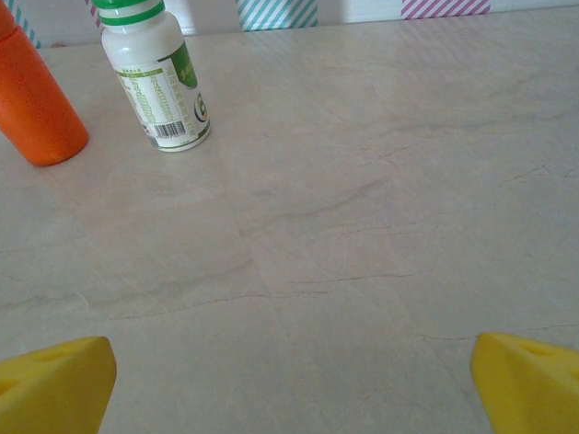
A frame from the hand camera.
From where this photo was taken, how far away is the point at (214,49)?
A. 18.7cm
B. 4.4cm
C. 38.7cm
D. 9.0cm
C.
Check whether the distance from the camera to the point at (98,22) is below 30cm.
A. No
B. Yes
A.
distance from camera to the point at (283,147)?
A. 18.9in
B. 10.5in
B.
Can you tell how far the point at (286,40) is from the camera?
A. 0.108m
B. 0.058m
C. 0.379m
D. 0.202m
C.
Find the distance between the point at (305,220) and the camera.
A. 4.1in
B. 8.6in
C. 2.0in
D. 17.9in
B.
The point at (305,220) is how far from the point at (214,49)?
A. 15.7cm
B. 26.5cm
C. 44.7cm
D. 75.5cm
B.
